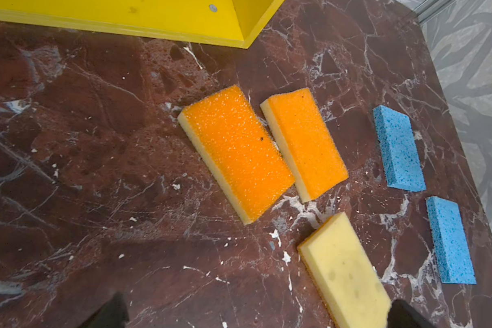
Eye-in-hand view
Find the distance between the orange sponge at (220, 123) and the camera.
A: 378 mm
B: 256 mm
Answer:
B
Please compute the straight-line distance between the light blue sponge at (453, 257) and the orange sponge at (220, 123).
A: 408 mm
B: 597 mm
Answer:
A
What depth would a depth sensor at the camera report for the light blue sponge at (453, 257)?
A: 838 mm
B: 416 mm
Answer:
B
